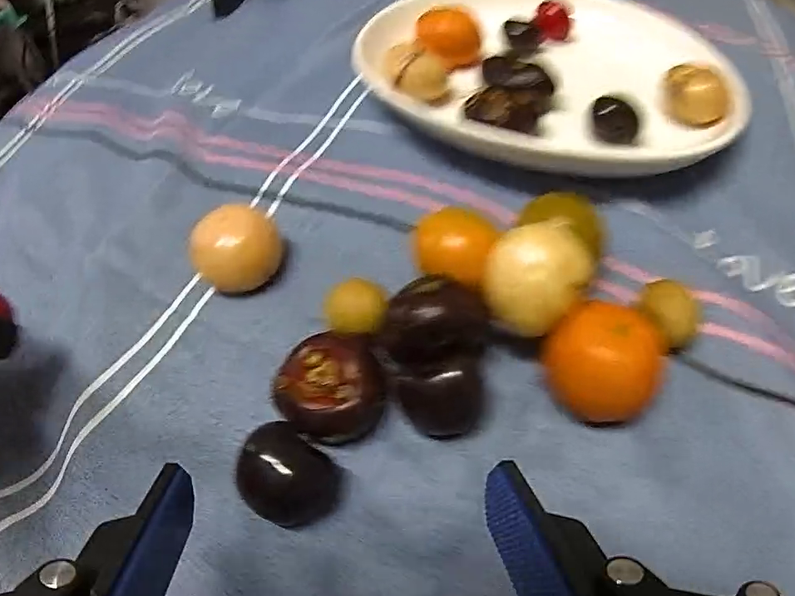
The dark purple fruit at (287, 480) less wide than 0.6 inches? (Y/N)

N

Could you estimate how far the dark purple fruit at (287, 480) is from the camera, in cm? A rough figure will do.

16 centimetres

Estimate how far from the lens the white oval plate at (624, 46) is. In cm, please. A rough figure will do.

29 centimetres

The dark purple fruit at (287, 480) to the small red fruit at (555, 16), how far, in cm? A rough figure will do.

36 centimetres

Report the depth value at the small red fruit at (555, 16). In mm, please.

295 millimetres

